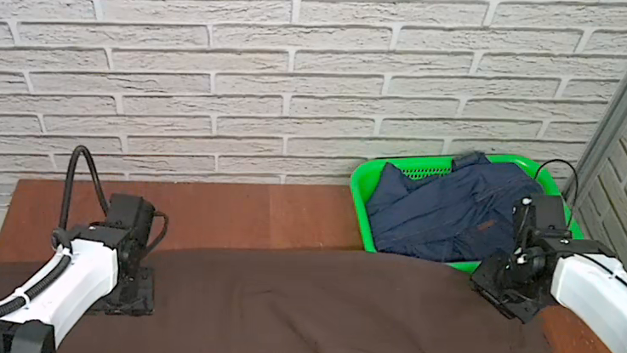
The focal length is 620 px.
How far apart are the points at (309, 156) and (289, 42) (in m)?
0.252
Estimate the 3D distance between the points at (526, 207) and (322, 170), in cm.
50.5
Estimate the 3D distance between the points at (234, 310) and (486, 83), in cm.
60.8
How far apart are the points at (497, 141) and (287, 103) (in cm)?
41.6
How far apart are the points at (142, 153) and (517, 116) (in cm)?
72.2
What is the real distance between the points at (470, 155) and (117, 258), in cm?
75.4
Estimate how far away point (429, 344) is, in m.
0.999
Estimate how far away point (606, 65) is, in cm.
107.6
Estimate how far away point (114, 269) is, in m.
0.696
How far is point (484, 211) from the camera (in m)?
1.124
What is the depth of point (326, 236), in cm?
118.3
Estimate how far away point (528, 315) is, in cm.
88.0
